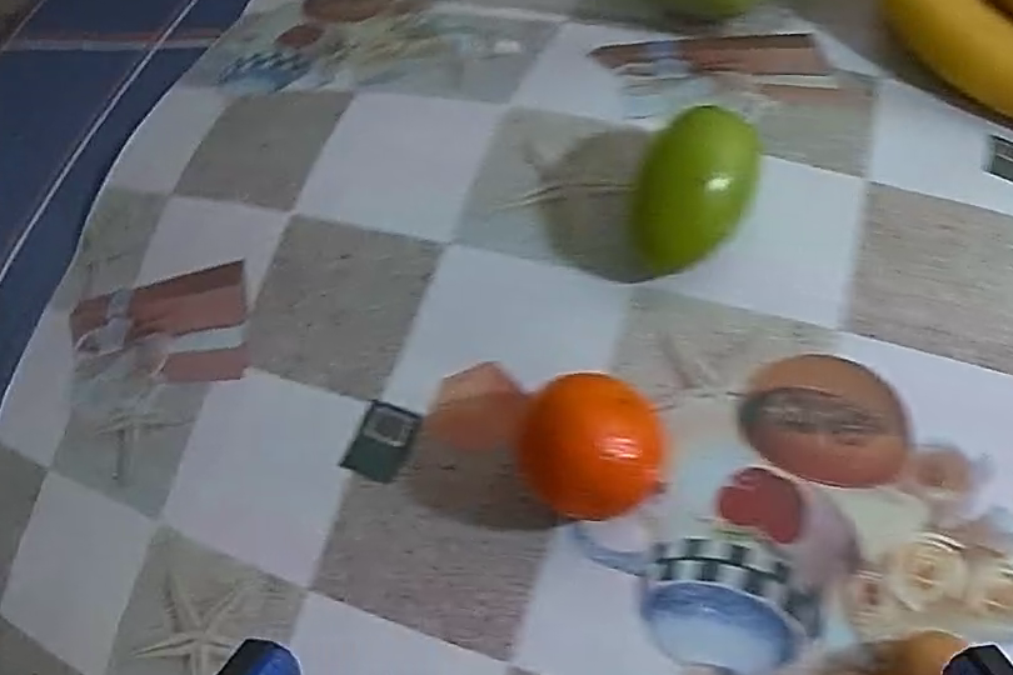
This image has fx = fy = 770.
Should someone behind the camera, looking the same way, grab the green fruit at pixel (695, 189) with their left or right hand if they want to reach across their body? left
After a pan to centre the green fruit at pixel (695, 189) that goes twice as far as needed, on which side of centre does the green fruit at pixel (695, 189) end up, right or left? left
